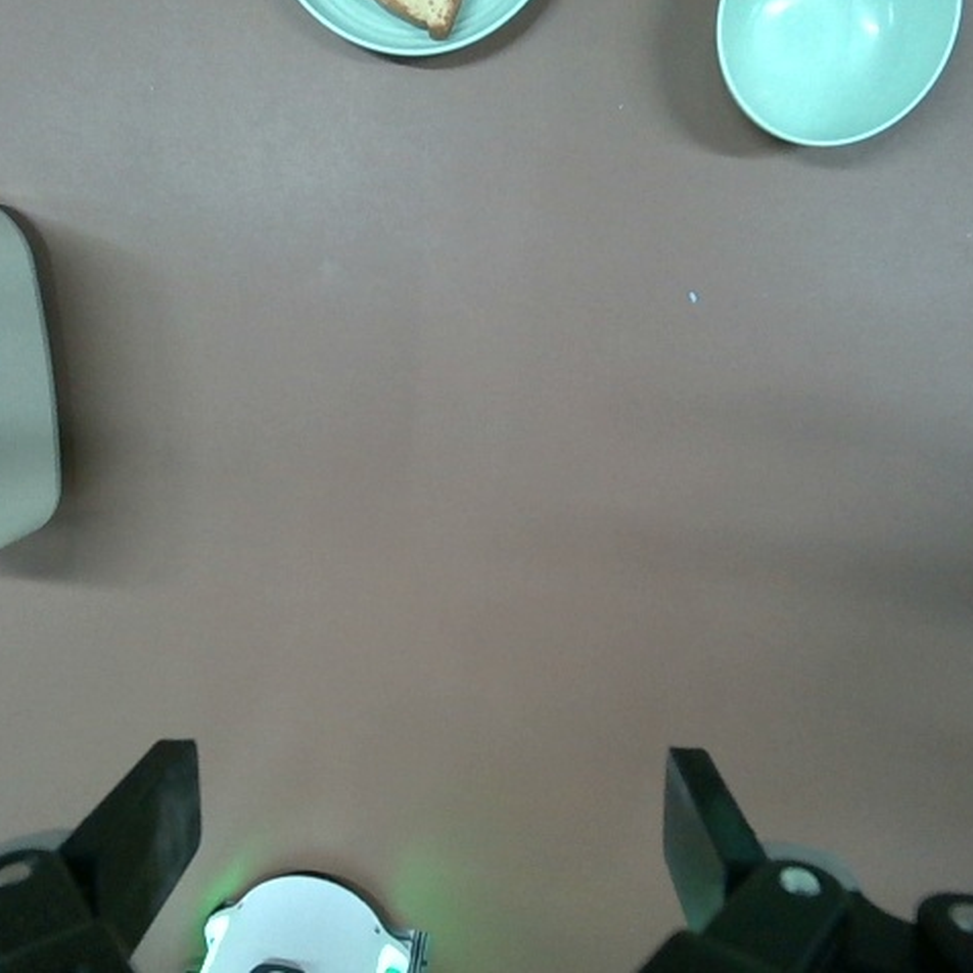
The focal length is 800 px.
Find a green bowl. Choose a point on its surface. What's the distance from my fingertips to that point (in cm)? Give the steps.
Where the fingertips would meet: at (432, 790), depth ~ 16.4 cm
Green bowl: at (824, 68), depth ~ 48.9 cm
Ahead = object depth - fingertip depth = 48.9 - 16.4 = 32.5 cm
Right of the fingertips ~ 22.4 cm
Down from the fingertips ~ -32.6 cm
Total distance = sqrt(ahead**2 + right**2 + down**2) = sqrt(32.5**2 + 22.4**2 + (-32.6)**2) = 51.2 cm
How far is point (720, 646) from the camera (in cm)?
61.4
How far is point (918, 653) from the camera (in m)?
0.60
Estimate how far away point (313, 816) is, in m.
0.69
